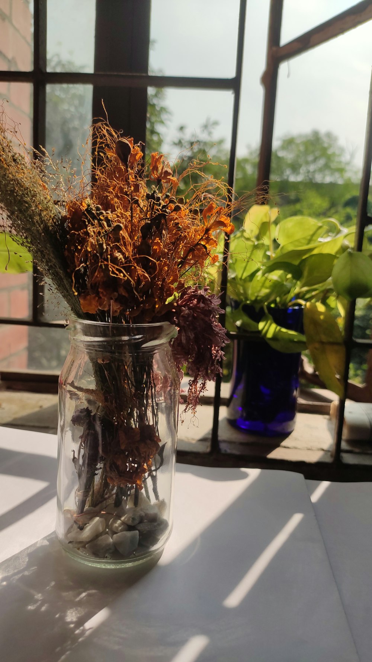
how big is the purple dried flower at (x=198, y=340) lengthwise
Report lengths in millimetres. No need to be exact. Digits only.
78
Tell me if the blue glass vase at (x=265, y=379) would slide into a 100 millimetres opening without touching the sides. (Y/N)
Y.
Give an estimate of the overall length of the clear glass jar at (x=116, y=443). Report lengths in millimetres. No need to be exact. Digits only.
151
Looking at the picture, what's the actual width of the purple dried flower at (x=198, y=340)? Report lengths in millimetres. No need to be exact. Digits only.
33
Which is farther out, the jar mouth at (x=120, y=333) or the blue glass vase at (x=265, y=379)?
blue glass vase
To grasp the clear glass jar at (x=116, y=443), what opening width is needed? Report lengths in millimetres. No need to be exact. Digits only.
73
How long do you think the jar mouth at (x=120, y=333) is? Report lengths in millimetres. No need to be exact. Digits only.
64
Estimate the distance that separates the jar mouth at (x=120, y=333) and the purple dried flower at (x=198, y=340). Report lengths in millimetres. No need to be exact. Digits only.
48
